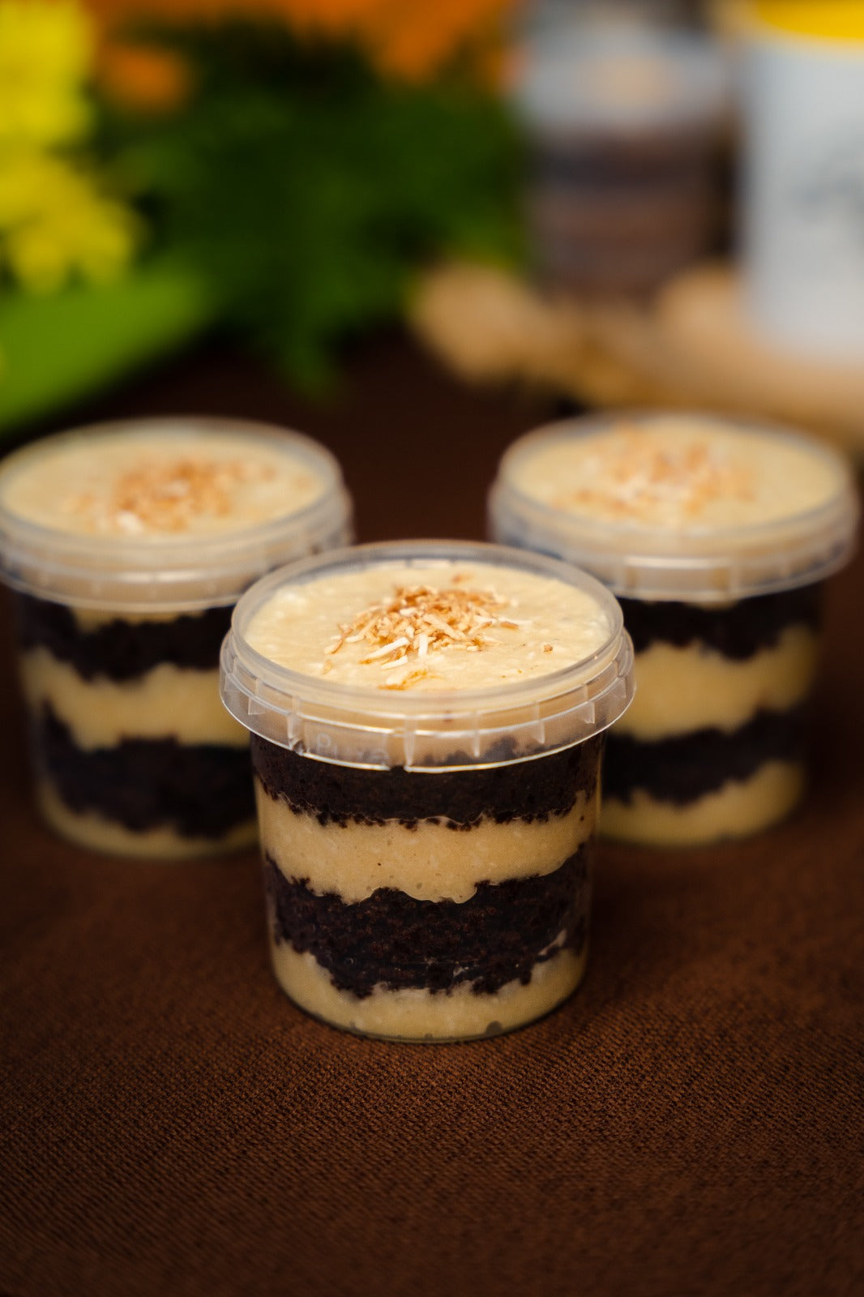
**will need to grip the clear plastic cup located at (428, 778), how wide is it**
Roughly 6.8 centimetres.

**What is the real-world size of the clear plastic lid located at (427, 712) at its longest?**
Roughly 8.0 centimetres.

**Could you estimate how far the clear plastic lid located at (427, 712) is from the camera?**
Roughly 43.5 centimetres.

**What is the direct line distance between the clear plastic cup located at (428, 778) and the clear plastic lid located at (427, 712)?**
Roughly 1.4 centimetres.

